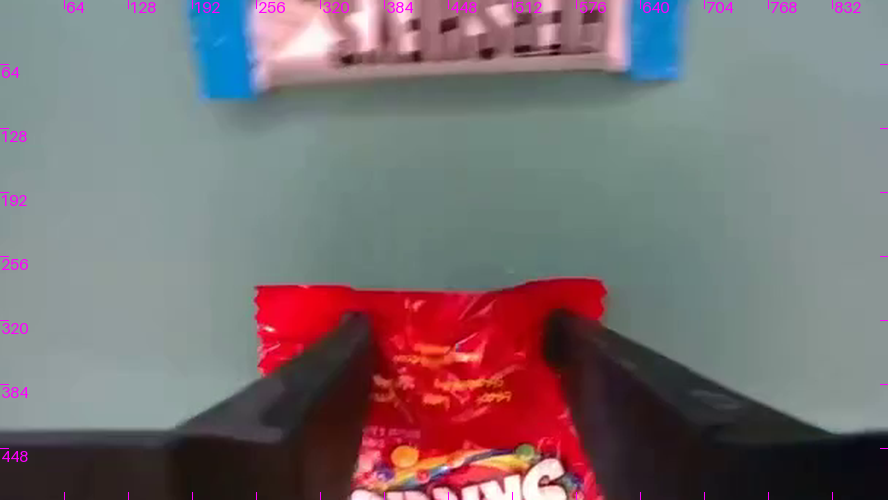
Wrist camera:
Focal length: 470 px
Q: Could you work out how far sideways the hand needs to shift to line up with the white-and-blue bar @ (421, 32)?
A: left 11 mm
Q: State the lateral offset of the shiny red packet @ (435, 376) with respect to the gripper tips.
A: left 8 mm
